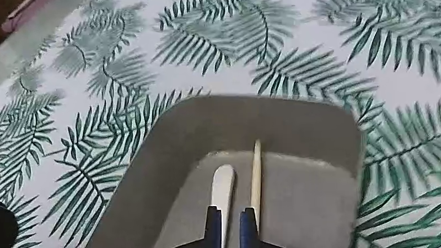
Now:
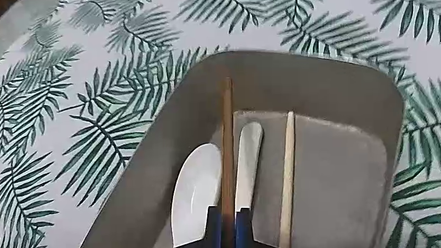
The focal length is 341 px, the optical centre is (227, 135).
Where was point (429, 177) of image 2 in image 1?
[398, 204]
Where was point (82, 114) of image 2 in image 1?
[66, 158]
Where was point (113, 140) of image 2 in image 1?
[95, 183]
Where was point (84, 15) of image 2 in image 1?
[65, 59]
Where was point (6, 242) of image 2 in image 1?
out of view
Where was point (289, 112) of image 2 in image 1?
[256, 153]
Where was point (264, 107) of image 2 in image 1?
[237, 147]
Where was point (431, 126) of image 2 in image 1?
[399, 154]
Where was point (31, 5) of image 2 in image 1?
[16, 46]
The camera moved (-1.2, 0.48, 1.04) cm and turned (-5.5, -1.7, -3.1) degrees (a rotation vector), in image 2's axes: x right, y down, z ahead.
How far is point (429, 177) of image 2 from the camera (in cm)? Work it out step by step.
Same point in image 1: (398, 204)
Lens distortion: too large to triangulate
Depth by eye ~ 17.1 cm
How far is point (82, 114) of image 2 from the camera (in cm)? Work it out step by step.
Same point in image 1: (66, 158)
Lens distortion: too large to triangulate
Depth by eye ~ 29.3 cm
